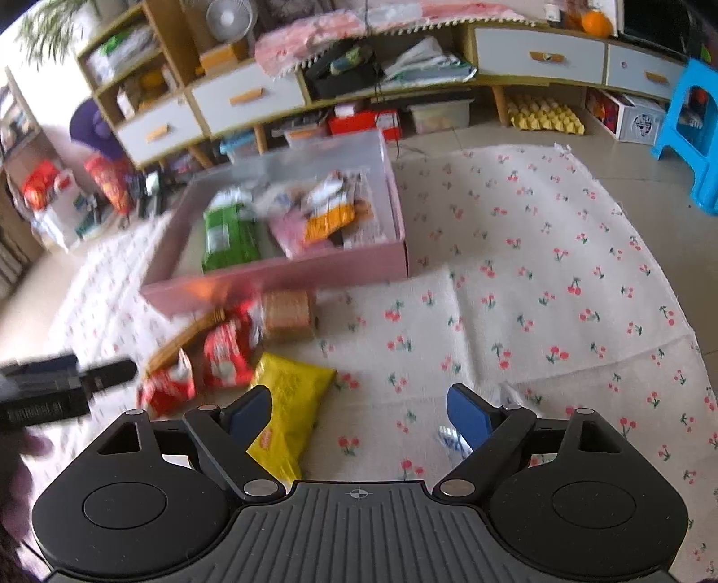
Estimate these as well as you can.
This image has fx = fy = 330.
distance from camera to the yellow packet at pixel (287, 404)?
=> The depth is 0.209m.
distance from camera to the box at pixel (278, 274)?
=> The depth is 0.263m.
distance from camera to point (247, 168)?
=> The depth is 0.382m.
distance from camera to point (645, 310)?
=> The depth is 0.196m.
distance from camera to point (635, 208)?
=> The depth is 0.672m.
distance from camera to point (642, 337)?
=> The depth is 0.188m.
